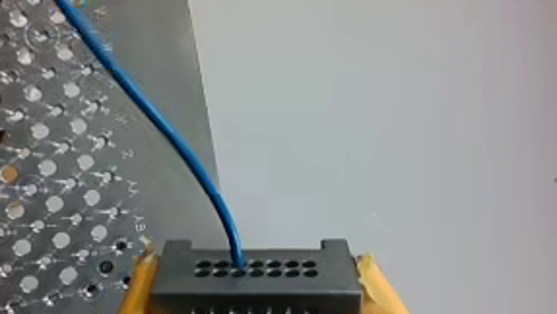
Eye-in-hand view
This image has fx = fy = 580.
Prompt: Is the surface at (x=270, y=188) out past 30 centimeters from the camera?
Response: yes

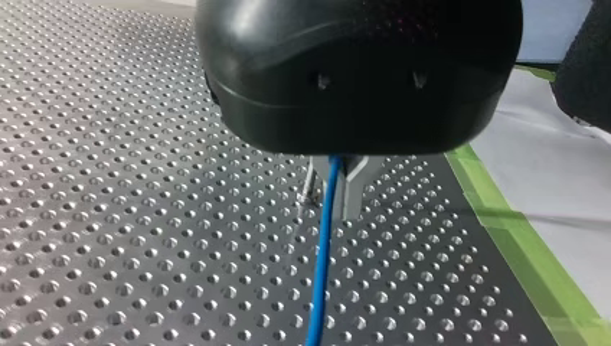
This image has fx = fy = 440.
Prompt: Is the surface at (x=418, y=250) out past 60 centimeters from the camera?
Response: no

